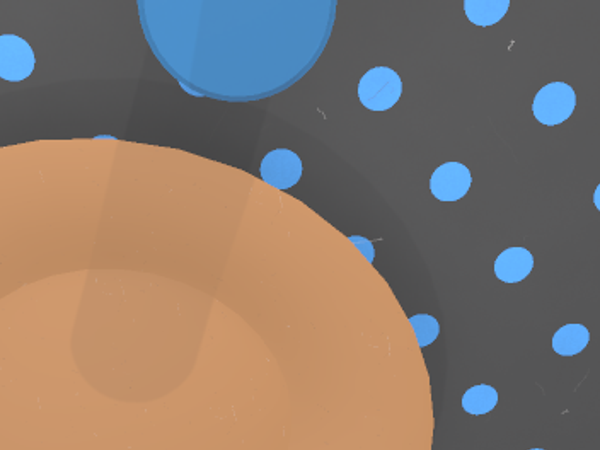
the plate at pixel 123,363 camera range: 222 millimetres
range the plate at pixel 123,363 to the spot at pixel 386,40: 124 millimetres
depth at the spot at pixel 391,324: 210 millimetres
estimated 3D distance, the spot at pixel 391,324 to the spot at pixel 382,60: 74 millimetres
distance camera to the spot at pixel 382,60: 200 millimetres
